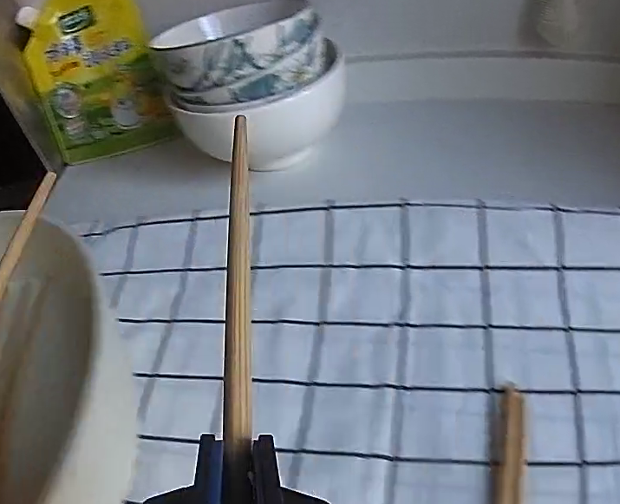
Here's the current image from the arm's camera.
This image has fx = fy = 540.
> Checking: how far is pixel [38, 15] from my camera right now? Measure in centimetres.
40.1 centimetres
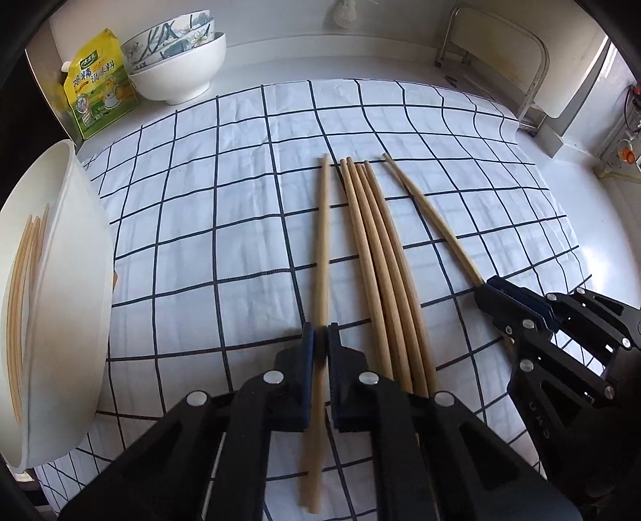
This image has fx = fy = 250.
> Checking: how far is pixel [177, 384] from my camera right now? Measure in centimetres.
10.5 centimetres
